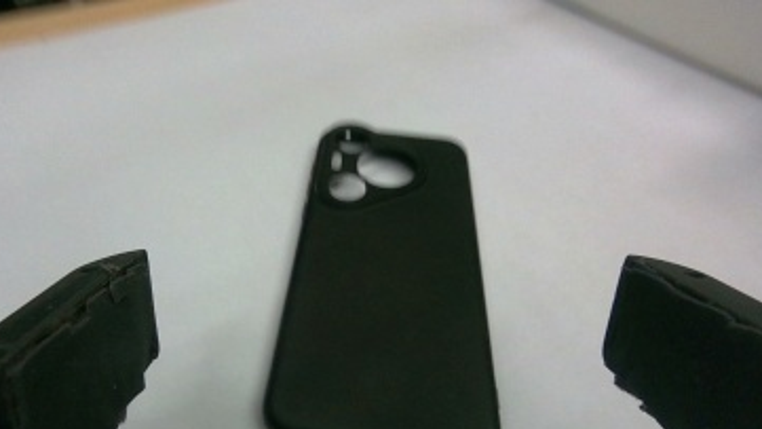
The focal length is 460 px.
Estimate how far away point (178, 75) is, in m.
0.29
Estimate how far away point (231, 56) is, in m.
0.30
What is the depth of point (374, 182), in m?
0.23
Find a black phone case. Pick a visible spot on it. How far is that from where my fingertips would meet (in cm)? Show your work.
Where the fingertips would meet: at (376, 284), depth ≈ 11.4 cm
Black phone case: at (387, 318), depth ≈ 17.0 cm
Ahead = object depth - fingertip depth = 17.0 - 11.4 = 5.6 cm
Right of the fingertips ≈ 0.9 cm
Down from the fingertips ≈ 1.6 cm
Distance = √(ahead² + right² + down²) = √(5.6² + 0.9² + 1.6²) = 5.9 cm
